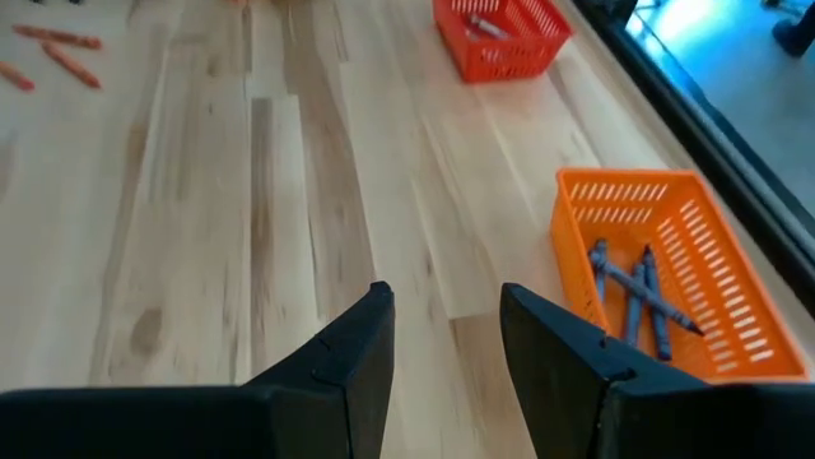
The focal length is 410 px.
1. Which border of the image, right or left, is farther from the orange basket at (638, 208)?
Left.
2. As the camera sees it, are both 'the gripper isn't left of the bluish-grey crayon at (652, 281)' and 'the bluish-grey crayon at (652, 281) isn't right of the gripper' true?
No.
3. If someone blew on the bluish-grey crayon at (652, 281) from the side facing away from the middle of the photo, which way would it drift in the image, right or left?
Left.
4. Taking max over x of the image's centre point and the blue crayon at (634, 301), which would be picked, the centre or the object?
The object.
